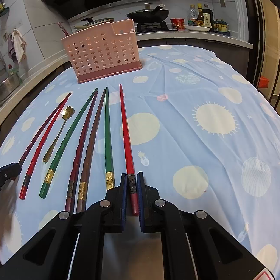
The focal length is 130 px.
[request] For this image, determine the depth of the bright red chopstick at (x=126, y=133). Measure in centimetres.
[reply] 16.5 centimetres
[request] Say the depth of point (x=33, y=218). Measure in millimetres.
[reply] 101 millimetres
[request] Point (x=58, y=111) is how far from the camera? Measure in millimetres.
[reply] 246 millimetres
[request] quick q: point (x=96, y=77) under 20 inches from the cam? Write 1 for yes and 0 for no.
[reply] 1
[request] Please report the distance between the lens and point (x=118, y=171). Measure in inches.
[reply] 5.3 inches
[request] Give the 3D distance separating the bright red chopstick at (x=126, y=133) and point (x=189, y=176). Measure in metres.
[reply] 0.091 metres
